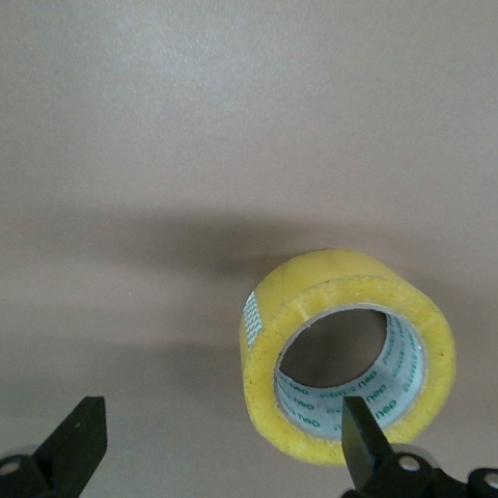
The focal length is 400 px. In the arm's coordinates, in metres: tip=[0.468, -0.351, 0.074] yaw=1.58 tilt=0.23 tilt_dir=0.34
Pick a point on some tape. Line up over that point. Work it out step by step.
Tape: pixel (330, 285)
Where the gripper would land: (222, 319)
Offset right in the image ~ 0.052 m
Offset up in the image ~ 0.037 m
Image right, in the arm's axes = (cos(yaw), sin(yaw)) = (cos(1.58), sin(1.58)) = (-0.009, 1.000)
Image up, in the arm's axes = (-sin(yaw), cos(yaw)) = (-1.000, -0.009)
Move = offset right * image right + offset up * image up = 0.052 * (-0.009, 1.000) + 0.037 * (-1.000, -0.009) = (-0.037, 0.052) m
Target = tip + move = (0.468, -0.351) + (-0.037, 0.052) = (0.431, -0.299) m
Distance to move = sqrt((-0.037)**2 + 0.052**2) = 0.064 m
Lined up before moving (within 0.02 m)? 0.064 >= 0.02, so no
